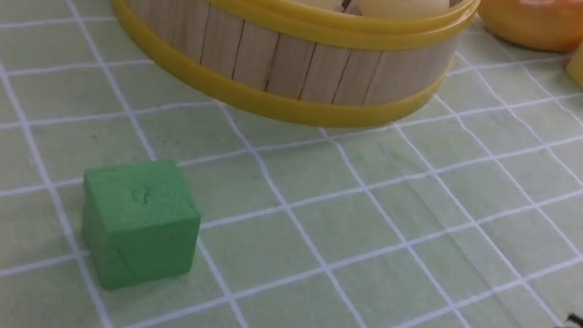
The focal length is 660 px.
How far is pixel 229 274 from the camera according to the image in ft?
0.913

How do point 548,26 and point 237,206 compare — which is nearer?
point 237,206

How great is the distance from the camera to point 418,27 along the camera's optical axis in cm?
34.5

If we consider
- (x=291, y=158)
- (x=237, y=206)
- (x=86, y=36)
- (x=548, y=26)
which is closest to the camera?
(x=237, y=206)

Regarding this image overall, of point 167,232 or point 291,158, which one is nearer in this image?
point 167,232

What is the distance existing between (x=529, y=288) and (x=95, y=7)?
0.281 meters

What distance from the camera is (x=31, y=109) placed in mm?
319

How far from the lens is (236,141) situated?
34.0 centimetres

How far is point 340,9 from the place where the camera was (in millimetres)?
406

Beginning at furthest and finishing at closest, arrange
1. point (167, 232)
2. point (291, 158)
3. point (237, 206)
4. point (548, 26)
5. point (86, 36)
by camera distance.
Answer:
point (548, 26), point (86, 36), point (291, 158), point (237, 206), point (167, 232)

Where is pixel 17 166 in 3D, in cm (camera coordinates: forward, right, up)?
(29.3, -11.6, -0.1)

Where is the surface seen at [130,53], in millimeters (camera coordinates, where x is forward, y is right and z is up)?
(369, -86, 59)

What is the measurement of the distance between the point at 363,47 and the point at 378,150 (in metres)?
0.059

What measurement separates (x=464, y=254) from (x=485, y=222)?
0.096ft

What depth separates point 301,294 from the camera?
11.04 inches

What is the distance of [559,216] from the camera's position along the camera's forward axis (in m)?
0.361

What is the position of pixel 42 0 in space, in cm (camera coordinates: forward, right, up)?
(38.2, -13.6, 8.9)

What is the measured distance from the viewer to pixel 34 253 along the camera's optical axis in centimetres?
26.3

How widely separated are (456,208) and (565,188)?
8.3 centimetres

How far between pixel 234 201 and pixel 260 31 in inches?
3.34

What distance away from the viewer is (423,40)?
1.153ft

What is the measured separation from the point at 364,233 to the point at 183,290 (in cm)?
9.4
